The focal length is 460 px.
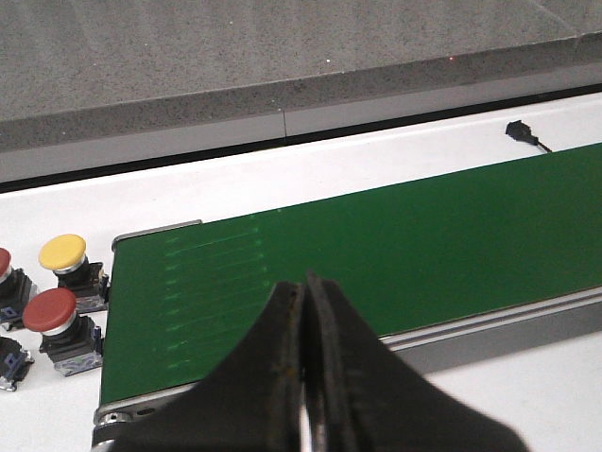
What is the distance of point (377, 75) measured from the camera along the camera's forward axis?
547mm

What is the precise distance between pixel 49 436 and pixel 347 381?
1.245 ft

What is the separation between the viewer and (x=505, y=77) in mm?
588

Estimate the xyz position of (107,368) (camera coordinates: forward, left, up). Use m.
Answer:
(0.326, 0.133, -0.097)

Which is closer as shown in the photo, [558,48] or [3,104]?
[3,104]

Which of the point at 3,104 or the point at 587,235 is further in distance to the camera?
the point at 3,104

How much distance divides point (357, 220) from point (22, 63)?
50.1 cm

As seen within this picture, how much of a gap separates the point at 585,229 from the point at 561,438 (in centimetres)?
16.1

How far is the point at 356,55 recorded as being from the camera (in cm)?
56.2

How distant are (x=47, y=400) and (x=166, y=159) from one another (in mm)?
308

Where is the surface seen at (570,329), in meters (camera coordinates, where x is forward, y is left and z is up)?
(0.389, -0.222, -0.085)

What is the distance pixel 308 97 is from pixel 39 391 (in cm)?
40.2

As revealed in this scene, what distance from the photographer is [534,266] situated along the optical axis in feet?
1.180

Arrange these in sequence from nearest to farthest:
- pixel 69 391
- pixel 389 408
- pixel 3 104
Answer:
pixel 389 408 < pixel 69 391 < pixel 3 104

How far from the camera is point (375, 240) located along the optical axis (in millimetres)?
390

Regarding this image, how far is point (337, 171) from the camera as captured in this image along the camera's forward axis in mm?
561

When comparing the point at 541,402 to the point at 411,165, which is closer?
the point at 541,402

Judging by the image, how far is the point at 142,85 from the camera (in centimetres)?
54.2

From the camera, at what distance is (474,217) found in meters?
0.399

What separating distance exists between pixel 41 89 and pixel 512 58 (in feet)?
1.873

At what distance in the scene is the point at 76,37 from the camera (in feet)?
2.103

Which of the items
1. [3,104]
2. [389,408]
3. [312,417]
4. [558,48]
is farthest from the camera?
[558,48]

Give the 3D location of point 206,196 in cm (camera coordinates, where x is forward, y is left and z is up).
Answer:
(54.7, 11.2, 3.5)
